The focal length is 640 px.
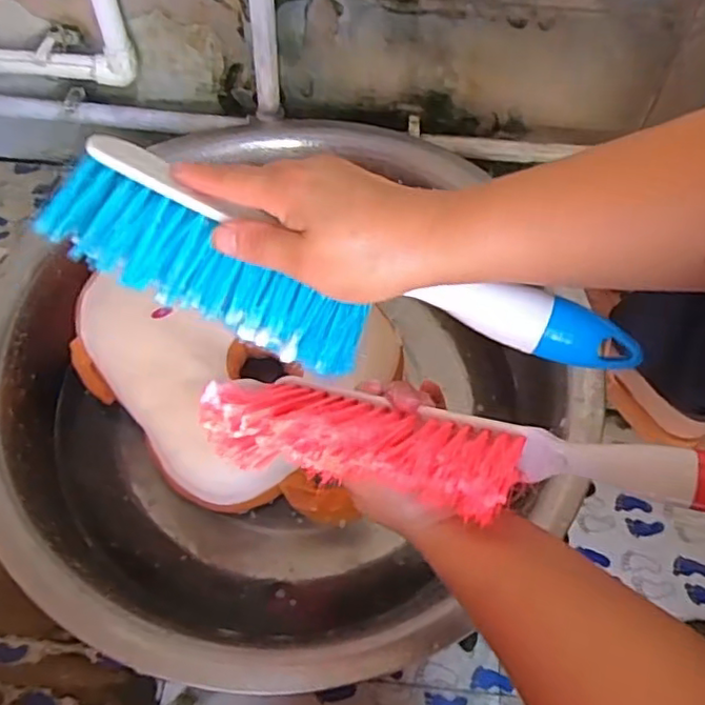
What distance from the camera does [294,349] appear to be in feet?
1.14

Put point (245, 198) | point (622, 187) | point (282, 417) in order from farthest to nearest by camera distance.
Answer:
1. point (282, 417)
2. point (245, 198)
3. point (622, 187)

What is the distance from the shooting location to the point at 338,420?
364 mm

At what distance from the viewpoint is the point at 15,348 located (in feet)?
2.04

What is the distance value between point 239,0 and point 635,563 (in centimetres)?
72.3

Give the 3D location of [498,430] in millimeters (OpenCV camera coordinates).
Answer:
(83, 45, 367)

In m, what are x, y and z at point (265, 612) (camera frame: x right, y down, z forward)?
(-0.076, 0.227, 0.562)

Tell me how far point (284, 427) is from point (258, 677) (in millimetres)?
208

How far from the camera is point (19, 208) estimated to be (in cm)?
88.9

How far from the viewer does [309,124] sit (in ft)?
2.38

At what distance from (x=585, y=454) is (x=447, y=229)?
0.520 feet

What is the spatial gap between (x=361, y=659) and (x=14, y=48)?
2.484 ft

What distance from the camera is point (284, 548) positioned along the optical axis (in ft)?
2.06

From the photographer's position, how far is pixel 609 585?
30.2cm

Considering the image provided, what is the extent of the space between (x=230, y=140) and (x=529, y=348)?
1.684 ft

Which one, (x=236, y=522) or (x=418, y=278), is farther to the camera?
(x=236, y=522)

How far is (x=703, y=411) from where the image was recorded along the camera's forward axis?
62.9 centimetres

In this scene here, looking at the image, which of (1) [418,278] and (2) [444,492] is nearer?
(1) [418,278]

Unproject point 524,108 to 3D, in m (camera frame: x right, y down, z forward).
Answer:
(0.206, -0.291, 0.770)

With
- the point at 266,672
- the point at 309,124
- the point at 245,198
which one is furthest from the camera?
the point at 309,124

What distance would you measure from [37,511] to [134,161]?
0.34 meters

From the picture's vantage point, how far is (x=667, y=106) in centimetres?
74.8

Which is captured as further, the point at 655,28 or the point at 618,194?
the point at 655,28
